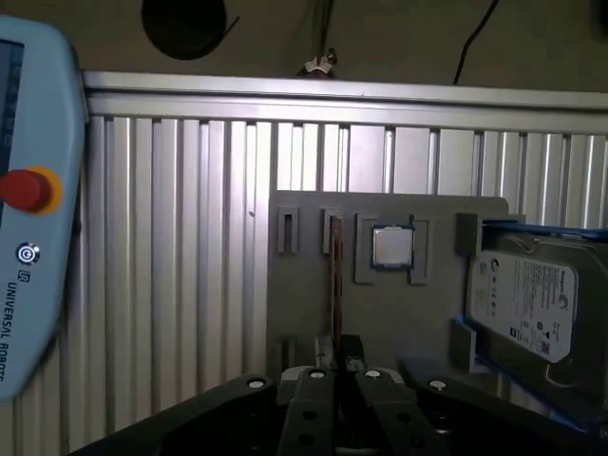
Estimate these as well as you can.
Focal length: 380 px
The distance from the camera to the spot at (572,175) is 13.0 inches.
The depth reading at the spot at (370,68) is 43.4 inches.
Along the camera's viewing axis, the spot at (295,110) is 12.5 inches out.
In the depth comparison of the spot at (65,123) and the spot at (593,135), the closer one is the spot at (65,123).
